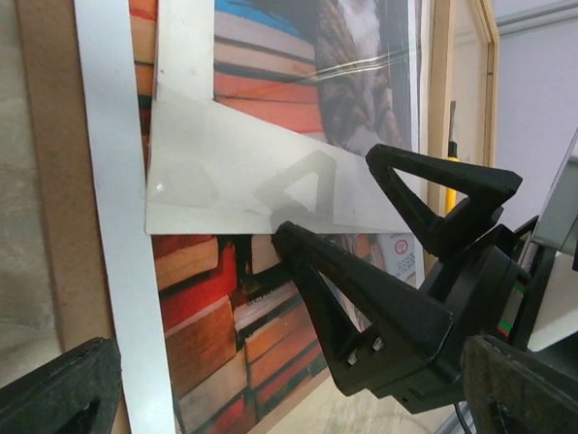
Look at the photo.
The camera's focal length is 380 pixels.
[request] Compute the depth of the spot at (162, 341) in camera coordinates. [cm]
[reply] 12.8 cm
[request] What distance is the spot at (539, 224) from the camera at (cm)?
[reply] 13.1 cm
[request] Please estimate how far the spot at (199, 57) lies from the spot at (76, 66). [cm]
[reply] 4.6 cm
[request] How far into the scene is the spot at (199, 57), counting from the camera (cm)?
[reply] 13.9 cm
